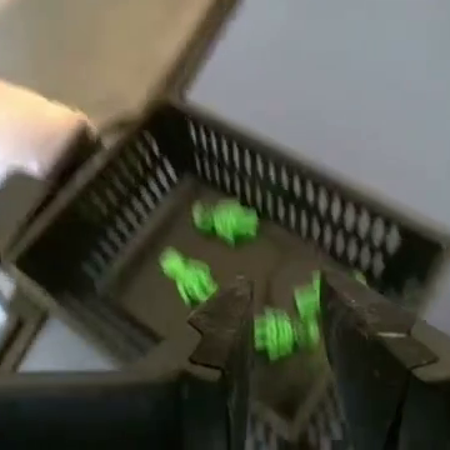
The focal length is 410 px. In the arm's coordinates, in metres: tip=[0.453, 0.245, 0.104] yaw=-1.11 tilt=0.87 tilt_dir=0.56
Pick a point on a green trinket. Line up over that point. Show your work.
Green trinket: at (275, 331)
Spot straight below the gripper: (292, 360)
Offset right in the picture ~ -0.006 m
Offset up in the picture ~ 0.012 m
Picture right, in the arm's axes = (cos(yaw), sin(yaw)) = (cos(-1.11), sin(-1.11)) = (0.445, -0.896)
Picture up, in the arm's axes = (-sin(yaw), cos(yaw)) = (0.896, 0.445)
Move = offset right * picture right + offset up * picture up = -0.006 * (0.445, -0.896) + 0.012 * (0.896, 0.445) = (0.008, 0.011) m
Goal = tip + move = (0.453, 0.245) + (0.008, 0.011) = (0.461, 0.256) m
Length of the move = sqrt(0.008**2 + 0.011**2) = 0.014 m
Lined up before the move (within 0.02 m)? 0.014 < 0.02, so yes
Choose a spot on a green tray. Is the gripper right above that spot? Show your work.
Green tray: at (283, 188)
Spot straight below the gripper: (292, 360)
Offset right in the picture ~ 0.001 m
Offset up in the picture ~ 0.071 m
Picture right, in the arm's axes = (cos(yaw), sin(yaw)) = (cos(-1.11), sin(-1.11)) = (0.445, -0.896)
Picture up, in the arm's axes = (-sin(yaw), cos(yaw)) = (0.896, 0.445)
Move = offset right * picture right + offset up * picture up = 0.001 * (0.445, -0.896) + 0.071 * (0.896, 0.445) = (0.064, 0.031) m
Goal = tip + move = (0.453, 0.245) + (0.064, 0.031) = (0.517, 0.276) m
Length of the move = sqrt(0.064**2 + 0.031**2) = 0.071 m
Lined up (within 0.02 m)? 0.071 >= 0.02, so no
